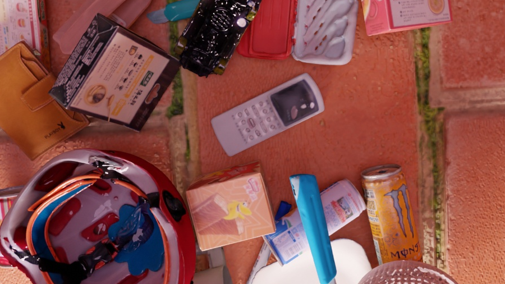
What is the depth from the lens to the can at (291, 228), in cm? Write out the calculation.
Edges: (271, 250), (358, 192)
Actual span across the line of sight ~ 13.7 cm
Apparent span = sqrt((358 - 271)**2 + (250 - 192)**2) = 105 px
Focal length ~ 510 px
Distance from the camera = focal length * actual span / apparent span = 510 * 13.7 / 105 = 66.5 cm
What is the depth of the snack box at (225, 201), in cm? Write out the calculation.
Edges: (191, 217), (268, 196)
Actual span across the line of sight ~ 10.1 cm
Apparent span = sqrt((268 - 191)**2 + (217 - 196)**2) = 80 px
Distance from the camera = focal length * actual span / apparent span = 510 * 10.1 / 80 = 64.4 cm
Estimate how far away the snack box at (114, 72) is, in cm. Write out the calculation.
Edges: (139, 35), (91, 116)
Actual span across the line of sight ~ 11.8 cm
Apparent span = sqrt((139 - 91)**2 + (116 - 35)**2) = 94 px
Distance from the camera = focal length * actual span / apparent span = 510 * 11.8 / 94 = 64.0 cm
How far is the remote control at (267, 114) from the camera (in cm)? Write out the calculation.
Edges: (218, 140), (319, 90)
Actual span across the line of sight ~ 15.1 cm
Apparent span = sqrt((319 - 218)**2 + (140 - 90)**2) = 113 px
Distance from the camera = focal length * actual span / apparent span = 510 * 15.1 / 113 = 68.2 cm
